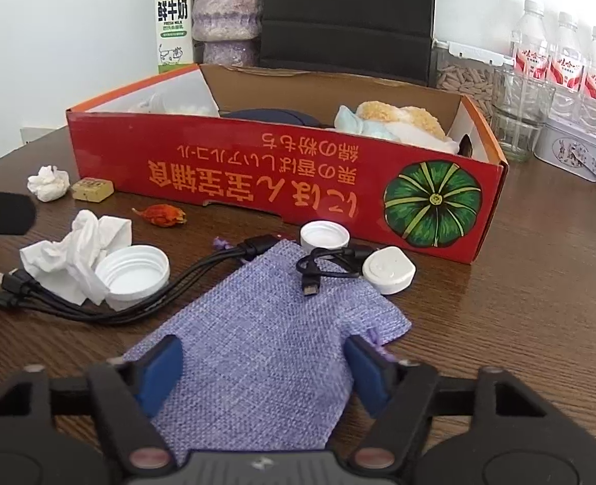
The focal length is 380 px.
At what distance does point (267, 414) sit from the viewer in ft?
0.41

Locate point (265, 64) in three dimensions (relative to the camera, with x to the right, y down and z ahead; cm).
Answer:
(-4.7, -28.0, 55.6)

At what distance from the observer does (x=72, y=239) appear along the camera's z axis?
191 mm

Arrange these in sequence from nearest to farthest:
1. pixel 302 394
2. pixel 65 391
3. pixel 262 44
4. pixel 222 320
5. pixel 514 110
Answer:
pixel 65 391 → pixel 302 394 → pixel 222 320 → pixel 514 110 → pixel 262 44

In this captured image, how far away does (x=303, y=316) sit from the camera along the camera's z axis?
0.17m

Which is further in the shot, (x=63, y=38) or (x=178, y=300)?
(x=63, y=38)

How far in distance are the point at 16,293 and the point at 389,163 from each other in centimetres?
22.8

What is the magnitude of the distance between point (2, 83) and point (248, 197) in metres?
1.33

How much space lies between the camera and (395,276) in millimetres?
202

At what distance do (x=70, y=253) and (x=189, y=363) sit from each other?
100 millimetres

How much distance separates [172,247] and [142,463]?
7.64 inches

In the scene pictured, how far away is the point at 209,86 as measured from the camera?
1.499ft

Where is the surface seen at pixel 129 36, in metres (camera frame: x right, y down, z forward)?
(-0.375, -0.480, 0.730)

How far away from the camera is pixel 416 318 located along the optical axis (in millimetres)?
194

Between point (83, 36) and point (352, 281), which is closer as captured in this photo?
point (352, 281)

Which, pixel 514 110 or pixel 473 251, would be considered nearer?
pixel 473 251

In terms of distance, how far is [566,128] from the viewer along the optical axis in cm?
41.1

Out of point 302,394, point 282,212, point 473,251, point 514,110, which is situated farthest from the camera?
point 514,110

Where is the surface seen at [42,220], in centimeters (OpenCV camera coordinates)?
(-20.1, -1.9, 25.5)

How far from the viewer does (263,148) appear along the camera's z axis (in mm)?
232

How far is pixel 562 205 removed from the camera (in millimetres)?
335

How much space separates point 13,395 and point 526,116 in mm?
539

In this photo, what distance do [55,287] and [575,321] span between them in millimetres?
318
